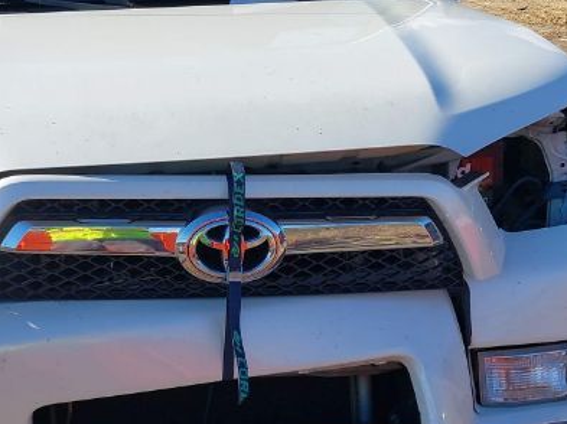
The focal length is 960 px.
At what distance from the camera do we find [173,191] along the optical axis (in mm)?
1819

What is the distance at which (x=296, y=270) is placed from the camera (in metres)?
1.94

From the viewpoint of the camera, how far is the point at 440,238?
1943 millimetres

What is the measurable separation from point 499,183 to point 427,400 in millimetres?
755

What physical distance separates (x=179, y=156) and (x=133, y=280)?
0.26 m

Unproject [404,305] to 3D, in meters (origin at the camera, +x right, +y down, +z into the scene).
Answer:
(0.24, 0.18, 1.94)

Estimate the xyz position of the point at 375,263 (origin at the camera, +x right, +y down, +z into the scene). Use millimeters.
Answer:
(184, 103, 1966)

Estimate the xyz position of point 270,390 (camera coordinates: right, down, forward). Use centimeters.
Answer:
(-3, 37, 202)

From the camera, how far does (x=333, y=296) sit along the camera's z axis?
1924 mm

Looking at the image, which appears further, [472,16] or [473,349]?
[472,16]

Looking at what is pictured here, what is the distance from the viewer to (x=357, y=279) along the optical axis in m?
1.96

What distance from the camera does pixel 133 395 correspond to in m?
1.95

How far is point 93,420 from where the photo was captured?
1981 millimetres

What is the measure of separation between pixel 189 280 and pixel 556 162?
1.12 metres

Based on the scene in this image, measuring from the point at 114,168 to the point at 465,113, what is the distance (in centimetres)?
75

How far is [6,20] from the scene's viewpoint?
9.44ft

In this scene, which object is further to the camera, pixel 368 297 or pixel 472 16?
pixel 472 16

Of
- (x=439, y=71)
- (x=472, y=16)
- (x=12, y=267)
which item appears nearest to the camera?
(x=12, y=267)

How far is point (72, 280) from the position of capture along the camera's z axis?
1.85 meters

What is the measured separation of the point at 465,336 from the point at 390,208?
0.30m

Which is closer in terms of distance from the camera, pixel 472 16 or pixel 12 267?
pixel 12 267

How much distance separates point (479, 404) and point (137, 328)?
74 cm

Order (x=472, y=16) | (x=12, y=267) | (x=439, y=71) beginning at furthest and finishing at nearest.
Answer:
(x=472, y=16) → (x=439, y=71) → (x=12, y=267)
